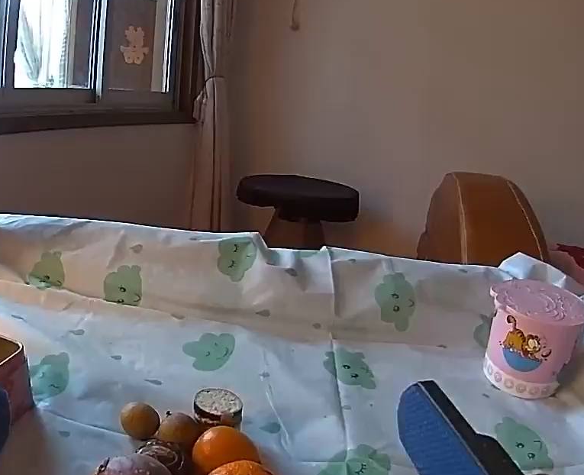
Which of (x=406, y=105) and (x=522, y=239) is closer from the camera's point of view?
(x=522, y=239)

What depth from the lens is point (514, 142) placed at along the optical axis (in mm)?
2275

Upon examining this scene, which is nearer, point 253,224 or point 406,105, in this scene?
point 406,105

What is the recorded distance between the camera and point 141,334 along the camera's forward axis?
408mm

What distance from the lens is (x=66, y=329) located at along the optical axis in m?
0.39

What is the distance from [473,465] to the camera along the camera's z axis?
0.08 metres

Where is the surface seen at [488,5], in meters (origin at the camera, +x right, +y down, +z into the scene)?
(1.108, -1.220, 2.151)

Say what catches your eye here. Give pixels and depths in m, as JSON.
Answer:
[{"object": "stool", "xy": [298, 199], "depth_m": 2.120}, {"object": "pink cartoon cup", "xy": [534, 337], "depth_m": 0.365}]

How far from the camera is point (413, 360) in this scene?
42.8 cm

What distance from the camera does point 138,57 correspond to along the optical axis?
210.8 cm

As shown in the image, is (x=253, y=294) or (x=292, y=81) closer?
(x=253, y=294)

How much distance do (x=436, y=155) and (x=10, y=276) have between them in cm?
230.6

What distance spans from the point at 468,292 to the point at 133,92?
1.97 m

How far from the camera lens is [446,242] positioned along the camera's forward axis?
151.2 centimetres

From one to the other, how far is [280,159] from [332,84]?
1.733 ft

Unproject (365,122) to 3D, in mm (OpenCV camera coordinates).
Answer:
(413, -621, 2498)

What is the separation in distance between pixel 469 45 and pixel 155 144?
1726mm

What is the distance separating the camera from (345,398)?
353 mm
